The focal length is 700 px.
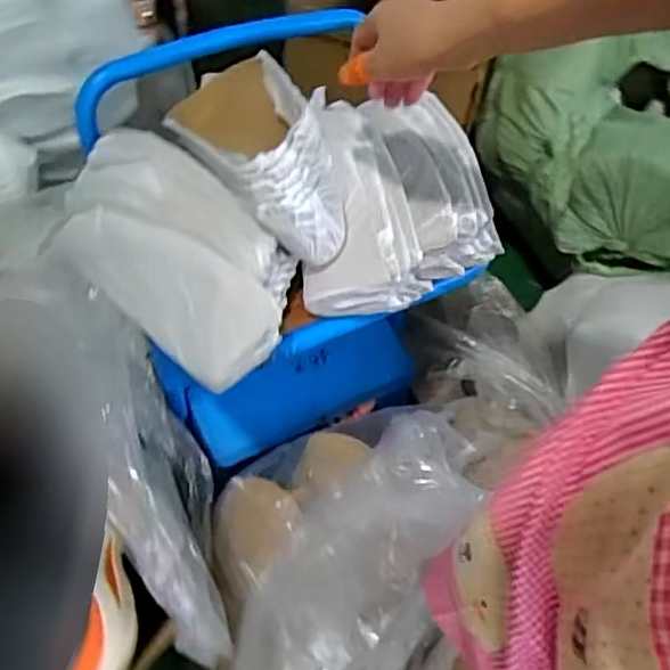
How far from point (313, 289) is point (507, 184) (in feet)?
2.382

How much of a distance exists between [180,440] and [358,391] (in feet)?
0.952

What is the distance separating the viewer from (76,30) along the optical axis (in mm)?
1001

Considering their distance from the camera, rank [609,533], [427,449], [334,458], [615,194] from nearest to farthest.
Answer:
[609,533]
[427,449]
[334,458]
[615,194]

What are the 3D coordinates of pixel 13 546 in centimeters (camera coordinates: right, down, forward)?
(-39.0, 25.6, 84.8)

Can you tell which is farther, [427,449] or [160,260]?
[427,449]

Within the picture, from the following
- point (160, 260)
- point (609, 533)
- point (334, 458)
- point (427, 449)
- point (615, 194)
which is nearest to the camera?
point (609, 533)

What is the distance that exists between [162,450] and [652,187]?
0.850 metres

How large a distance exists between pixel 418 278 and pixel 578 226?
0.576 meters

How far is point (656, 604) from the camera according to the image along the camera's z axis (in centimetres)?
32.8

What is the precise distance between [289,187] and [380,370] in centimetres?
49.0

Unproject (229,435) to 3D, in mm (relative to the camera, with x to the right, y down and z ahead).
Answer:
(-144, 137, 954)

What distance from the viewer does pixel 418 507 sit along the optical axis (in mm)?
675

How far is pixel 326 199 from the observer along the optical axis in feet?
2.001

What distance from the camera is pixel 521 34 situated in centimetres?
43.7

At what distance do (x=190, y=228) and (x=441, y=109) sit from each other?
298mm

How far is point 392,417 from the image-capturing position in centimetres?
96.3

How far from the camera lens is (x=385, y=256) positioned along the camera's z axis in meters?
0.654

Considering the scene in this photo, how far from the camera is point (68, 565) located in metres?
0.863

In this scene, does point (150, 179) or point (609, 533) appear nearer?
point (609, 533)

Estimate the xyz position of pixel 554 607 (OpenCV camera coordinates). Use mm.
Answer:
(152, 189, 486)

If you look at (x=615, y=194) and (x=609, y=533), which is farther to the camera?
(x=615, y=194)

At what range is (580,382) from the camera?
0.971 meters
